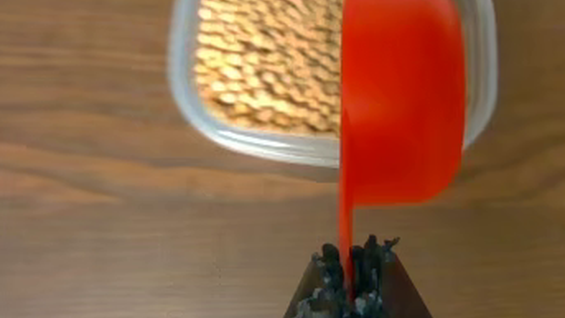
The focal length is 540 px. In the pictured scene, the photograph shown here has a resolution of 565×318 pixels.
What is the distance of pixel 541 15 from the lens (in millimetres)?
343

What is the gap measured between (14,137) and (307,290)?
0.918 feet

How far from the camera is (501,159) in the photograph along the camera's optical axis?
1.074 ft

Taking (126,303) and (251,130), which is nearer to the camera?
(251,130)

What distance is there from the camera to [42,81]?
12.77 inches

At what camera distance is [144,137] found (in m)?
0.322

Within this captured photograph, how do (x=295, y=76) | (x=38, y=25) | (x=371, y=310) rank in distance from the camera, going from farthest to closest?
(x=38, y=25), (x=295, y=76), (x=371, y=310)

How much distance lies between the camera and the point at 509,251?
12.54 inches

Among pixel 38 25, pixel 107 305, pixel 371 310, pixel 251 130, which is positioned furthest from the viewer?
pixel 38 25

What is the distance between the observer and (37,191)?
31.5 centimetres

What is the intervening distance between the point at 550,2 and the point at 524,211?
0.482ft

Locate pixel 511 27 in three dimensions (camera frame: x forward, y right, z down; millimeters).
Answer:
(341, 155, -89)

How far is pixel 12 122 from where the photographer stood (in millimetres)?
320

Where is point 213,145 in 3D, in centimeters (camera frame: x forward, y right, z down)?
(32.3, -4.0, -0.9)

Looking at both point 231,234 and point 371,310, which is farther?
point 231,234

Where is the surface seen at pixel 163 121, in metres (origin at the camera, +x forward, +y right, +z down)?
(0.323, -0.069, -0.023)

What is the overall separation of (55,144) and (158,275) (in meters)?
0.096

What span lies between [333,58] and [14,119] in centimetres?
18.7

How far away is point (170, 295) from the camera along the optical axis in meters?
0.309

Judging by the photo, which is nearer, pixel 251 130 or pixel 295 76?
pixel 251 130

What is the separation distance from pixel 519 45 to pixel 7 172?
1.060ft

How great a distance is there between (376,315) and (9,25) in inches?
12.82

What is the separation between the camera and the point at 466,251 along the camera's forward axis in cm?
31.8
